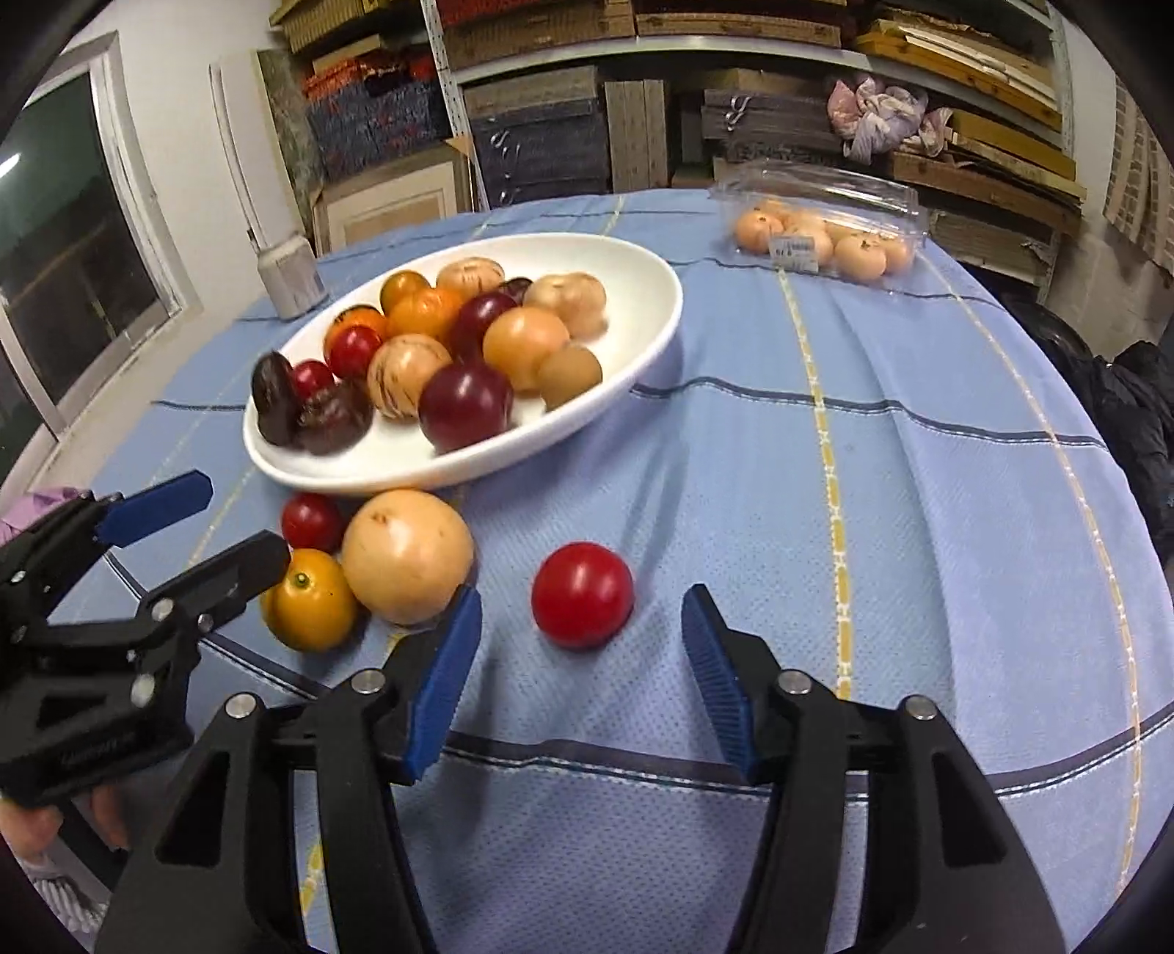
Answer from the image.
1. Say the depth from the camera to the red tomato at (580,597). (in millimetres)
122 millimetres
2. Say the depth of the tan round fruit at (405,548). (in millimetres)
130 millimetres
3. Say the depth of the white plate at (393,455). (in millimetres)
198 millimetres
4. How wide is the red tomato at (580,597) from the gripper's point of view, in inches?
1.2 inches
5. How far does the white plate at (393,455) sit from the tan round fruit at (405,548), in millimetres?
82 millimetres
